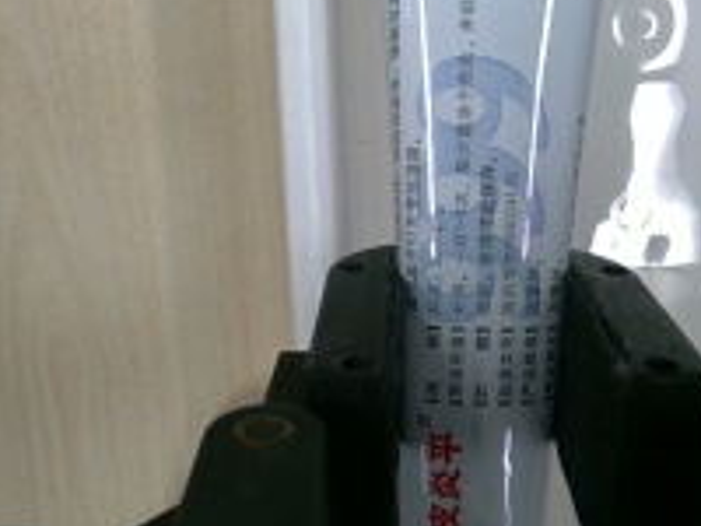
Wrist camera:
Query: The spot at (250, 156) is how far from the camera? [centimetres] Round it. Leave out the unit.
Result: 24
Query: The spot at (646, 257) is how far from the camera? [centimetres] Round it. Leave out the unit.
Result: 24
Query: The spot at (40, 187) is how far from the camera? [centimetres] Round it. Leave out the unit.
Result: 25
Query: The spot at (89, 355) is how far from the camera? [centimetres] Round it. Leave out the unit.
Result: 26
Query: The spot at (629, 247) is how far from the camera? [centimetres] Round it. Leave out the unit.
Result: 24
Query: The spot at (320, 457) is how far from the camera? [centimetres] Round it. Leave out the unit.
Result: 7
